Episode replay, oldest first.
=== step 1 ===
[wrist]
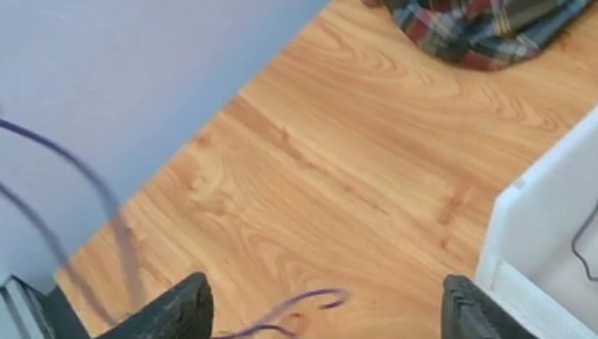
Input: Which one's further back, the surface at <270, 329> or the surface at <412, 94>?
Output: surface at <412, 94>
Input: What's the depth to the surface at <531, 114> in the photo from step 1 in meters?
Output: 0.554
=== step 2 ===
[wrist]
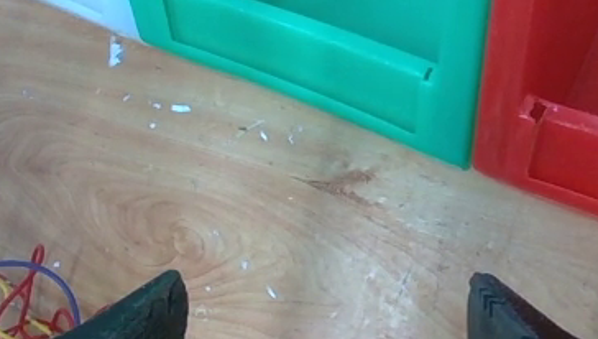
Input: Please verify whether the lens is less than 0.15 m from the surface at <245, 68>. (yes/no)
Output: no
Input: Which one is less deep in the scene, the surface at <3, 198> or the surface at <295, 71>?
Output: surface at <295, 71>
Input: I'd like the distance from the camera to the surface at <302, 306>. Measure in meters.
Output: 0.232
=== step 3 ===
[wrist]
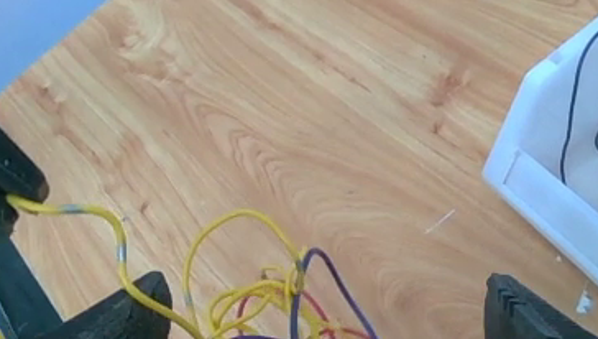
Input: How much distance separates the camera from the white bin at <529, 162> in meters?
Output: 0.354
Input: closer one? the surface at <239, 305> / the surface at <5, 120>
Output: surface at <239, 305>
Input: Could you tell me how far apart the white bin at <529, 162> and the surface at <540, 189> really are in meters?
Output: 0.015
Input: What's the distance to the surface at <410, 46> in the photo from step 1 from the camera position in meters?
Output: 0.681
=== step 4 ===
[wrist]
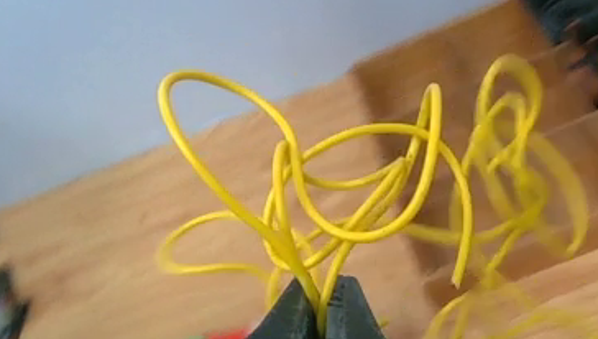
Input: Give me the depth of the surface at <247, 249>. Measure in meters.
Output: 0.675
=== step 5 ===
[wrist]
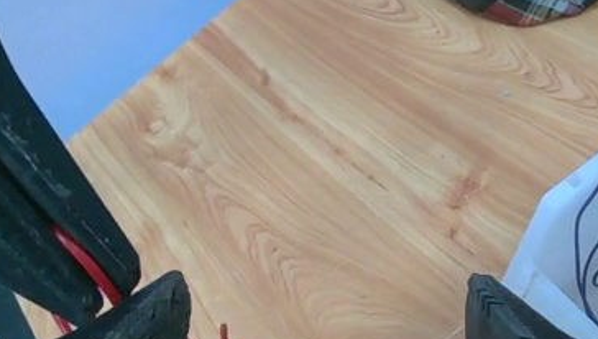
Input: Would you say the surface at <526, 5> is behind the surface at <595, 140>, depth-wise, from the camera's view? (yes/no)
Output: yes
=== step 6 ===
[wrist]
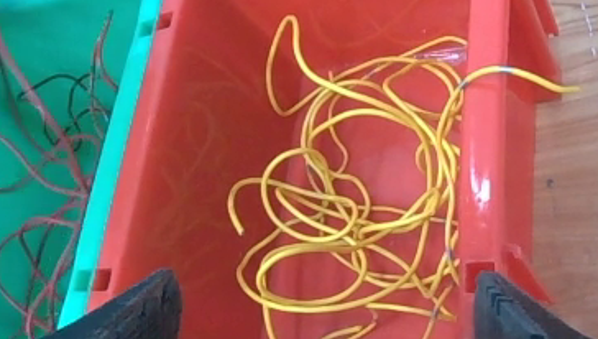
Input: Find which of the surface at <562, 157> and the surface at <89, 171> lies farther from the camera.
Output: surface at <89, 171>
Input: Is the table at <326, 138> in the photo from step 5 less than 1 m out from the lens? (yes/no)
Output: yes
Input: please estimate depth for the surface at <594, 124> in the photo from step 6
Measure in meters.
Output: 0.233
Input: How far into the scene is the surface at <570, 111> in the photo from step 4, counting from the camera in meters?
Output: 0.572
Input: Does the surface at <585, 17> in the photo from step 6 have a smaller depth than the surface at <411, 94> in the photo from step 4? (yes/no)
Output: yes
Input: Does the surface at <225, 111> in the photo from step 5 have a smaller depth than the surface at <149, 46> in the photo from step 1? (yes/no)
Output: yes
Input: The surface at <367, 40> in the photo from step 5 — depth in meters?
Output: 0.563
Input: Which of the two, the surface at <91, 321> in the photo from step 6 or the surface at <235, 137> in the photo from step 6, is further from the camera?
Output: surface at <235, 137> in the photo from step 6
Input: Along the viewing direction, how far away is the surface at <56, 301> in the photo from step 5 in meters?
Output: 0.124
